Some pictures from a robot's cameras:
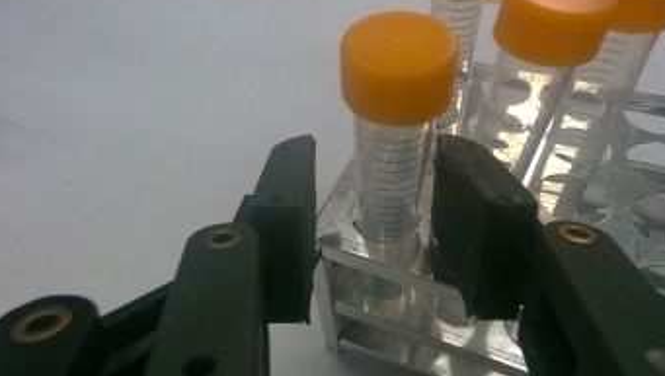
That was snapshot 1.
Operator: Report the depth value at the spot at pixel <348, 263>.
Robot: The spot at pixel <348, 263> sits 0.112m from the camera.
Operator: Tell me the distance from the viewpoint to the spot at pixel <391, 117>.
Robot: Measured from the camera, the spot at pixel <391, 117> is 0.073m away.
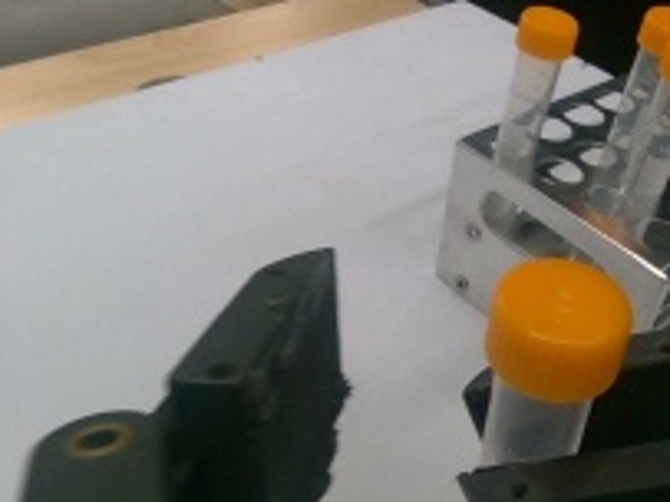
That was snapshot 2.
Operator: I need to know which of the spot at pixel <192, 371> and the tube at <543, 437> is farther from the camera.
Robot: Between the spot at pixel <192, 371> and the tube at <543, 437>, the more distant from the lens is the tube at <543, 437>.
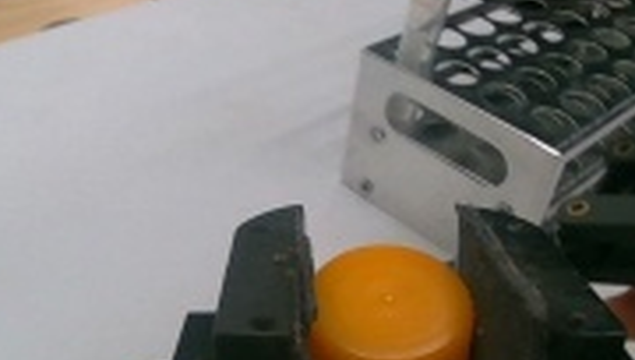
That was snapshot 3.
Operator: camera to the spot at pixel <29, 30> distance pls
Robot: Seen from the camera, the spot at pixel <29, 30> lies at a depth of 0.517m.
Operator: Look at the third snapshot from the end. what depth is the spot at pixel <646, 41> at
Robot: The range from the camera to the spot at pixel <646, 41> is 0.091m.
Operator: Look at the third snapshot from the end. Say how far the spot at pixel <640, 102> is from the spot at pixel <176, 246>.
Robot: In the real scene, the spot at pixel <640, 102> and the spot at pixel <176, 246> are separated by 0.199m, point to point.
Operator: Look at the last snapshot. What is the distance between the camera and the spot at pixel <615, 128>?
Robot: Looking through the camera, the spot at pixel <615, 128> is about 0.326m away.
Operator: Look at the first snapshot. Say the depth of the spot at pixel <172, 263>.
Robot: Measured from the camera, the spot at pixel <172, 263> is 0.197m away.
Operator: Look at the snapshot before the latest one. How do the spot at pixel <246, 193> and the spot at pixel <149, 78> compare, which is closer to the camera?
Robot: Of the spot at pixel <149, 78> and the spot at pixel <246, 193>, the one nearer the lens is the spot at pixel <246, 193>.
